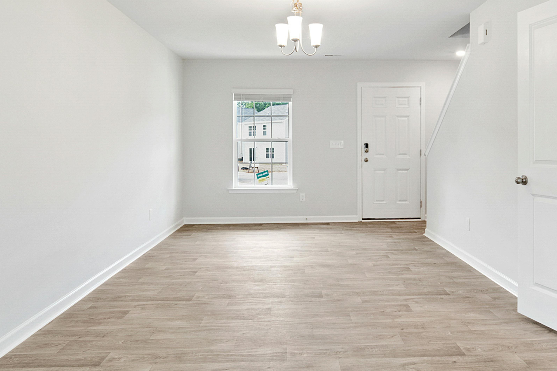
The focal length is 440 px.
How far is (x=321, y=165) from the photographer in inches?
258

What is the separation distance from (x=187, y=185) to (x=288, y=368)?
4.71 m

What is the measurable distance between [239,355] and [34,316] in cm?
132

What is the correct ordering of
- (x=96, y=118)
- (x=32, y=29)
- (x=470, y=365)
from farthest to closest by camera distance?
(x=96, y=118)
(x=32, y=29)
(x=470, y=365)

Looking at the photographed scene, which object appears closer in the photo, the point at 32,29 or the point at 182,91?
the point at 32,29

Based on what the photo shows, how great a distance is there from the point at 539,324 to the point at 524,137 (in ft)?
3.83

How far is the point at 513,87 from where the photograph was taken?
317 cm

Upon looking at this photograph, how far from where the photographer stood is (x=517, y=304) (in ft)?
9.47

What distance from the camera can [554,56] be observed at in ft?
7.89

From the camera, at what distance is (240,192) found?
661 cm

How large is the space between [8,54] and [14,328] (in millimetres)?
1515

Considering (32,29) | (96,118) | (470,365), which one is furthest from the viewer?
(96,118)

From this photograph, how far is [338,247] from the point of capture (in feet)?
16.1

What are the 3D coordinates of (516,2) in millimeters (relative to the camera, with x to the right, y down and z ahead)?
(1770, -1364, 3168)

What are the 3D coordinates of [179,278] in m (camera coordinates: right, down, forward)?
(-0.83, 0.80, 3.88)

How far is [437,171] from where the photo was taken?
4.99m

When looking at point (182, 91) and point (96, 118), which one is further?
point (182, 91)

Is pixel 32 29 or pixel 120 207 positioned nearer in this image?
pixel 32 29

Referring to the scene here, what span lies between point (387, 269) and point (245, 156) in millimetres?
3334

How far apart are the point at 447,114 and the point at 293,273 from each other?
235 centimetres

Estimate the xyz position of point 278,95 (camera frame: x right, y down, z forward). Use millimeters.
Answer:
(22, -1307, 6503)

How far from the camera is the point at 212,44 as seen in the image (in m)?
5.48

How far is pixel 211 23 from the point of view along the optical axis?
180 inches
